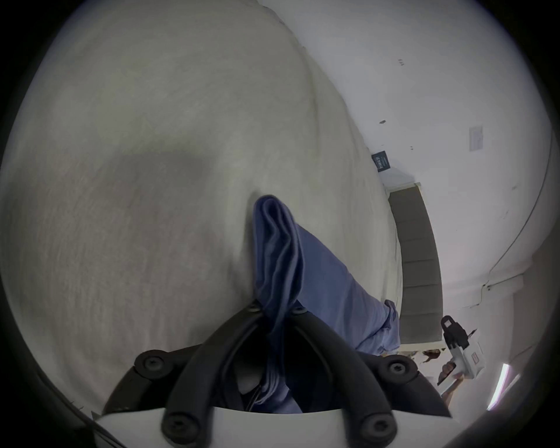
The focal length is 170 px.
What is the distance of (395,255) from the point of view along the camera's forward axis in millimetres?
767

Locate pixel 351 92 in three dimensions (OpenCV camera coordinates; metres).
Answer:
(0.421, -0.777, 0.715)

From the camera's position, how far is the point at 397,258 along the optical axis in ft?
2.594

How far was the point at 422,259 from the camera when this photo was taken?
736 mm

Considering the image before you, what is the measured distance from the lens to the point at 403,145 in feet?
2.864

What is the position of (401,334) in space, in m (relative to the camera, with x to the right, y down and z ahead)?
(0.642, 0.586, 0.597)

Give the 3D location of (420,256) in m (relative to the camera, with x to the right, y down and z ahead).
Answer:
(0.844, 0.193, 0.754)

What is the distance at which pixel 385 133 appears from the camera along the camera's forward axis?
2.822ft

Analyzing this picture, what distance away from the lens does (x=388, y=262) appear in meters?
0.573

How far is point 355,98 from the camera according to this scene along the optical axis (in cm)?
73.7

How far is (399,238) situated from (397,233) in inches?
1.85

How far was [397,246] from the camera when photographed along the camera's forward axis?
2.695 feet

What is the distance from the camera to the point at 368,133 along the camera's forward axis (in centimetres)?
90.2
